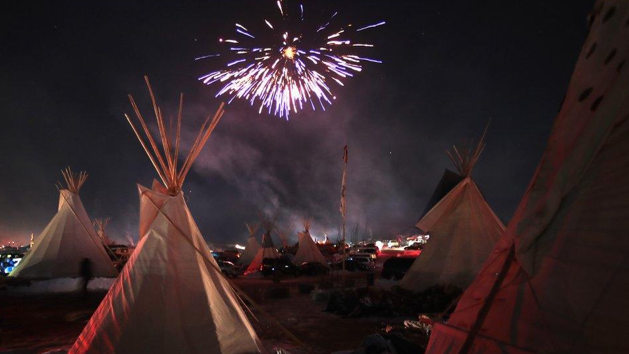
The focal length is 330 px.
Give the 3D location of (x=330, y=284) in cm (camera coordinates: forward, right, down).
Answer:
(1283, 64, 417)

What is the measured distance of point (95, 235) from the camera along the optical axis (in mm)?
12451

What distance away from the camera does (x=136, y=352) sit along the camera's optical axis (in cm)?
356

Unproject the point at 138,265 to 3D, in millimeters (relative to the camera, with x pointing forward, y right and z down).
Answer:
(4072, -2177, 1099)

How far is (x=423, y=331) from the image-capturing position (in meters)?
5.77

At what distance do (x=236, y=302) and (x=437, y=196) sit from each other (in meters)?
8.44

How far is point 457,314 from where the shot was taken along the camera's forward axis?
2.92 m

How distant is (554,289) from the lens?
2.18 metres

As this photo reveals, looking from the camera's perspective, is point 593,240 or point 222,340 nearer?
point 593,240

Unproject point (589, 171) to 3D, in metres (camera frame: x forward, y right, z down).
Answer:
(2.29, 1.91, -0.04)

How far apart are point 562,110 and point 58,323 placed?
31.1 ft

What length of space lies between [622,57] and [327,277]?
17089 millimetres

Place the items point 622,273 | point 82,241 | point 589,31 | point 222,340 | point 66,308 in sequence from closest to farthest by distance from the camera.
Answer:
point 622,273
point 589,31
point 222,340
point 66,308
point 82,241

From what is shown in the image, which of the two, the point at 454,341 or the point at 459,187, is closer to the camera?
the point at 454,341

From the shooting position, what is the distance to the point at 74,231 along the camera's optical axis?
1232cm

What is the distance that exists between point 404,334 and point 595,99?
4725 millimetres

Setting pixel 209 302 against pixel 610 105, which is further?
pixel 209 302

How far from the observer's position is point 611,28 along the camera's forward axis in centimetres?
221

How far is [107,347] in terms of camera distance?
3.60 meters

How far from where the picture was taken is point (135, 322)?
370 cm

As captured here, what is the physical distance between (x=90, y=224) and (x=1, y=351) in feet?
31.6

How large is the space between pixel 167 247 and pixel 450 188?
9062mm

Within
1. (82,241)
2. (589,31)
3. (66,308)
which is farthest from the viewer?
(82,241)
